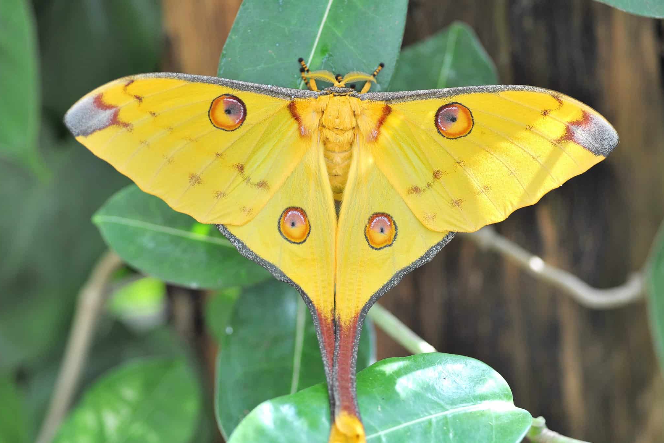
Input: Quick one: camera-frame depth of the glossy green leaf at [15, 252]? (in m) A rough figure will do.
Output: That's 0.35 m.
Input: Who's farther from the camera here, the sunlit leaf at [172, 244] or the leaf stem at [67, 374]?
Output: The leaf stem is farther.
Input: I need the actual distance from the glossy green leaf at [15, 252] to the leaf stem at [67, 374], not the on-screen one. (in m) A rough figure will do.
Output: About 0.05 m, straight-line.
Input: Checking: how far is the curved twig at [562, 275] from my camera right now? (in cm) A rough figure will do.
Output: About 32 cm from the camera.
